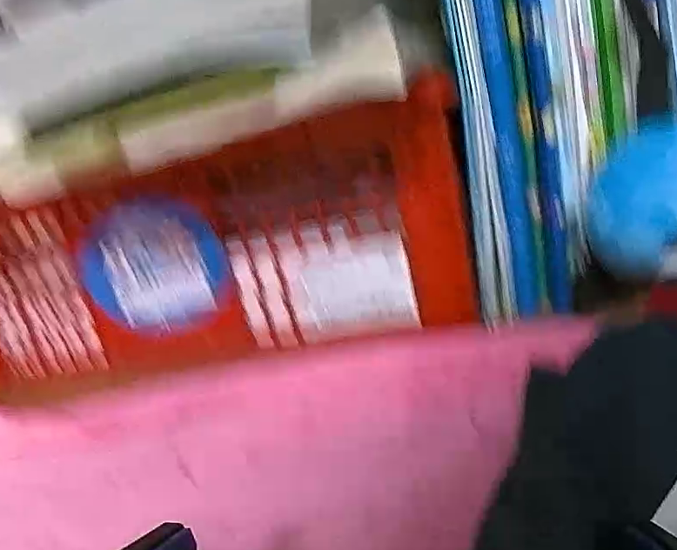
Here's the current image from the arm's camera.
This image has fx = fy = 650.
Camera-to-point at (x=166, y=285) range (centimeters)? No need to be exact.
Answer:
38 centimeters.
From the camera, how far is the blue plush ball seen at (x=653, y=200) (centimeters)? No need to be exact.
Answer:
27 centimeters.
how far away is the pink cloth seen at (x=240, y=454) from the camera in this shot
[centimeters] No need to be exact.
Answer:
26 centimeters.
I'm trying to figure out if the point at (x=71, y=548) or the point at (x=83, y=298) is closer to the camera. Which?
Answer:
The point at (x=71, y=548).
